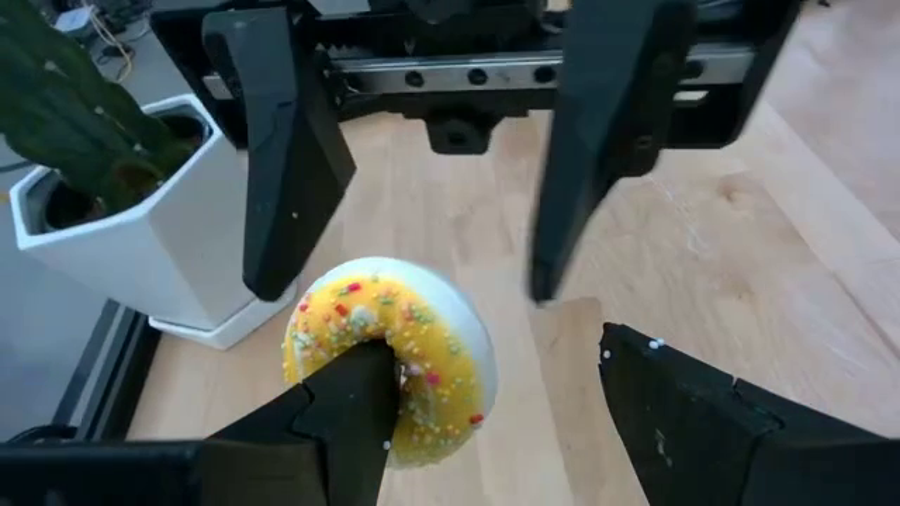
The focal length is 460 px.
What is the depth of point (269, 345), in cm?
34.6
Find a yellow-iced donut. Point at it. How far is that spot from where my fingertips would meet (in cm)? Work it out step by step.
Where the fingertips would meet: at (496, 337), depth ~ 11.0 cm
Yellow-iced donut: at (380, 300), depth ~ 9.7 cm
Ahead = object depth - fingertip depth = 9.7 - 11.0 = -1.3 cm
Right of the fingertips ~ -2.6 cm
Down from the fingertips ~ -1.0 cm
Total distance = sqrt(ahead**2 + right**2 + down**2) = sqrt((-1.3)**2 + (-2.6)**2 + (-1.0)**2) = 3.1 cm
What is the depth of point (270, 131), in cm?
12.3
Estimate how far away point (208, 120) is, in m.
0.30
